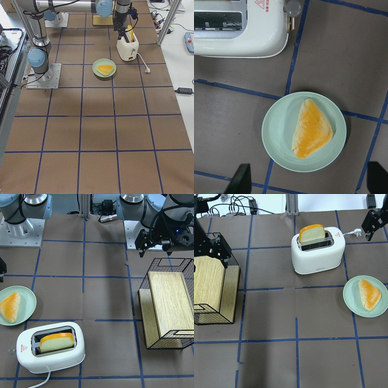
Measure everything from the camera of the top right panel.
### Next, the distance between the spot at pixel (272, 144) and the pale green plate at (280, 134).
About 0.030 m apart.

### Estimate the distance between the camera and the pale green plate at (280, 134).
Looks like 0.459 m.

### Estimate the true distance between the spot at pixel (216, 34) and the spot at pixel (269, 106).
Around 0.218 m.

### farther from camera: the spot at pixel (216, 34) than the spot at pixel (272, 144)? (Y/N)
N.

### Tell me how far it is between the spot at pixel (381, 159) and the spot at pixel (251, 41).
0.419 m

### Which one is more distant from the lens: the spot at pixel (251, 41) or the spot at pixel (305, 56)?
That would be the spot at pixel (305, 56).

